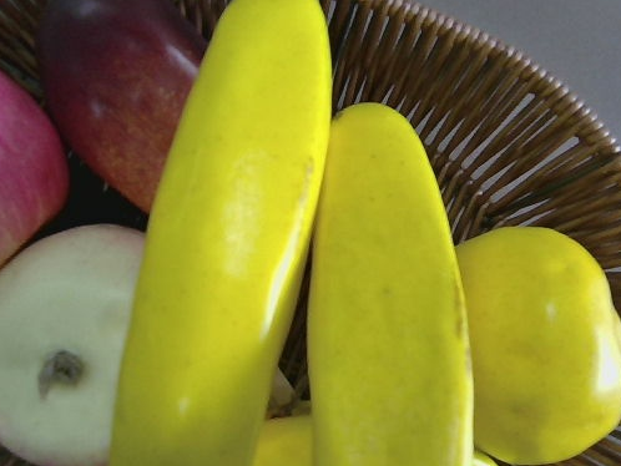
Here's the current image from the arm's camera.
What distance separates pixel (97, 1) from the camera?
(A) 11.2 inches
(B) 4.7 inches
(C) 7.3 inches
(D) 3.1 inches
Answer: C
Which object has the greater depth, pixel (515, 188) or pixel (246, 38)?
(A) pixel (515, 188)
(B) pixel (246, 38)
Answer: A
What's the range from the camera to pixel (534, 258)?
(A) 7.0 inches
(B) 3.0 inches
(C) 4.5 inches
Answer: A
